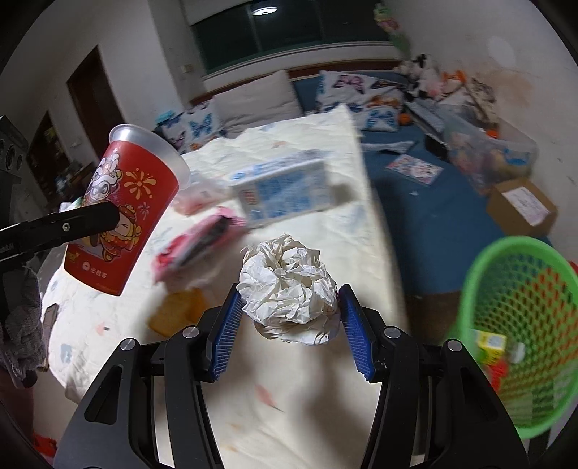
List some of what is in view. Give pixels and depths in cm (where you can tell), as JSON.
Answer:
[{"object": "crumpled white paper ball", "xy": [289, 285], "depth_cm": 9.0}, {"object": "pink snack wrapper", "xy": [199, 242], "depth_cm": 22.5}, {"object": "quilted bed", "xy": [307, 397], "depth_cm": 12.6}, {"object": "green mesh trash basket", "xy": [520, 325]}, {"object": "milk carton", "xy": [285, 191], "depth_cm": 24.0}, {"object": "cardboard box", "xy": [520, 206]}]

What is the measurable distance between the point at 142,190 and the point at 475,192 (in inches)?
36.93

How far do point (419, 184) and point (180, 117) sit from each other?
1738 mm

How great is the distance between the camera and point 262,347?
0.530ft

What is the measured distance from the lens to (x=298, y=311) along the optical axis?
81 millimetres

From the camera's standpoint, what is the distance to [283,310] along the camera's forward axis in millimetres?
82

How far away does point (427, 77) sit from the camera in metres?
0.928

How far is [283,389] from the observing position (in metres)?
0.133

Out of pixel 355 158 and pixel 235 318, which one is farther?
pixel 355 158

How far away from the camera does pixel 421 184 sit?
71.1cm

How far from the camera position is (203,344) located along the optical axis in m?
0.071

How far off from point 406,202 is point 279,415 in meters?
0.719

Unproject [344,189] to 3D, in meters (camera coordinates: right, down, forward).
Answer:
(0.069, -0.056, 0.280)

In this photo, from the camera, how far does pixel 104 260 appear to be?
107 millimetres

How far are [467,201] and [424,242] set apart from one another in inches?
11.30

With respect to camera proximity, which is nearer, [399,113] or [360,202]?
[360,202]

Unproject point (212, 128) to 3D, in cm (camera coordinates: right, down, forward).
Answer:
(-59.7, -79.6, 149.2)

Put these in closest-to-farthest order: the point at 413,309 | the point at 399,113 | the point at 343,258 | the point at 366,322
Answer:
the point at 366,322, the point at 343,258, the point at 413,309, the point at 399,113
